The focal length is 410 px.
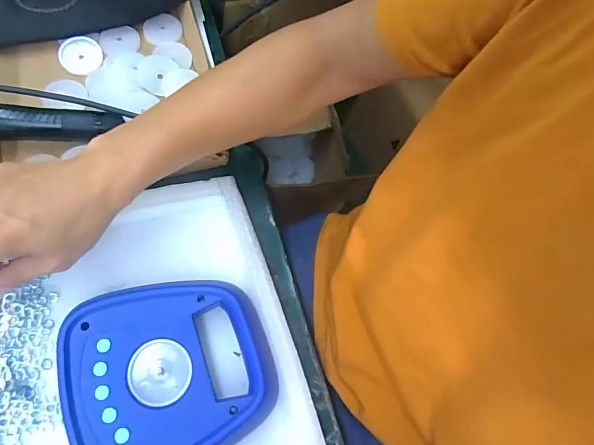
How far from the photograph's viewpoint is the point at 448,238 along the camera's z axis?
0.355 meters

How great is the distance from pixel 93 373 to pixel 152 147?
194 millimetres

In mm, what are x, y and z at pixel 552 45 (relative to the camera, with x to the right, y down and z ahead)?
(150, -106, 260)

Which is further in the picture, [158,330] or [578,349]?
[158,330]

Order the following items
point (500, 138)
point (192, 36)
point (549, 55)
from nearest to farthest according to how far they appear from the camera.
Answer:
point (549, 55), point (500, 138), point (192, 36)

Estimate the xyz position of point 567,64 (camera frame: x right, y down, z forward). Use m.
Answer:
(0.155, -0.092, 0.255)

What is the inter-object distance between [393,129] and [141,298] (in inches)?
39.86

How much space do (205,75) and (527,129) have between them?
26.5 cm

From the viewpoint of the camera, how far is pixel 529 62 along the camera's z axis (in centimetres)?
27.4

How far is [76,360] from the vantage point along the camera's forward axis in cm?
32.0

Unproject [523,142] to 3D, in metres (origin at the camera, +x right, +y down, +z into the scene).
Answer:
(0.149, -0.054, 0.288)

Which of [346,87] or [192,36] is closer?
[346,87]

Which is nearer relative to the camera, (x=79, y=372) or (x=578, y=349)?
(x=578, y=349)

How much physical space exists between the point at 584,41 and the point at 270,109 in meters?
0.234

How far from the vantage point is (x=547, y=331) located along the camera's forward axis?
286 millimetres

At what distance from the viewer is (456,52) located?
320 millimetres

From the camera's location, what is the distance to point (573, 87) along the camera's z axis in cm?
25.4

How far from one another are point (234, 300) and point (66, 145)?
0.268 meters

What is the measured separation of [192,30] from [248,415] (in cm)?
45.3

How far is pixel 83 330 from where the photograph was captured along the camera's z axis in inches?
12.91

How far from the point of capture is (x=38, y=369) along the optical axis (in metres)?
0.339

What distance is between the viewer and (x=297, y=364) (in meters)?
0.370

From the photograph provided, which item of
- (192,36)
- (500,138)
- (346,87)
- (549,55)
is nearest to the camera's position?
(549,55)
